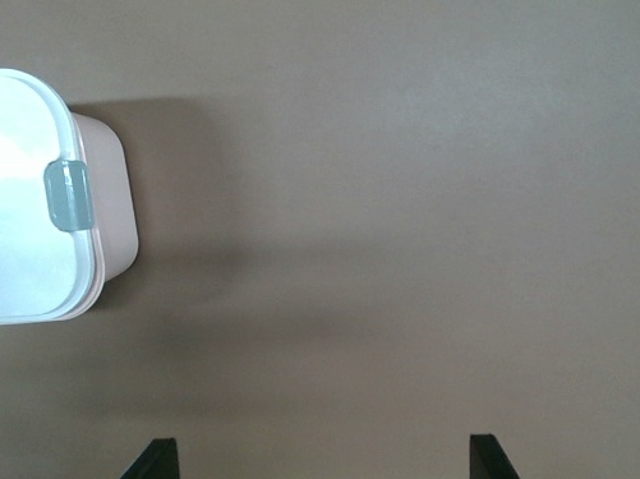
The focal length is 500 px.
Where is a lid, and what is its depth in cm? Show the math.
Pixel: (21, 231)
Edge pixels: (24, 74), (24, 321)
Span in the image = 321 − 74 = 247 px
Real span ≈ 24.1 cm
Depth = focal length × real span / span in the image = 500 × 24.1 / 247 = 48.8 cm
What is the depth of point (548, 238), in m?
0.602
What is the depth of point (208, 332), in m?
0.655
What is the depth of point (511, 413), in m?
0.653
